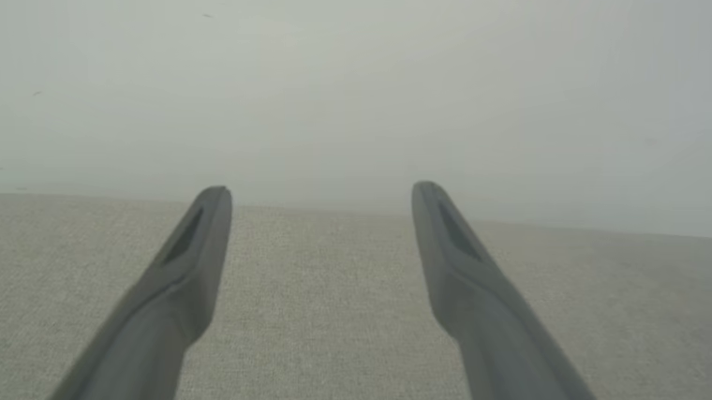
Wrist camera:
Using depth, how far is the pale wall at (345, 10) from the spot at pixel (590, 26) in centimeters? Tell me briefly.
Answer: Looks like 33.3 centimetres.
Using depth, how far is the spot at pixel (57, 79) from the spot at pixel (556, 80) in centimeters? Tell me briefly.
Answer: Looks like 66.1 centimetres.
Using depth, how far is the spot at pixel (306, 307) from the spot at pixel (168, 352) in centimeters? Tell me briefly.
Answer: Looks like 26.3 centimetres.
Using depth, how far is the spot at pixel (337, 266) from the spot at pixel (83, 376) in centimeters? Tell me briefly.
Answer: Looks like 32.1 centimetres.
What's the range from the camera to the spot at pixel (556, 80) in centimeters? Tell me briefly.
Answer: Estimated at 63.7 centimetres.
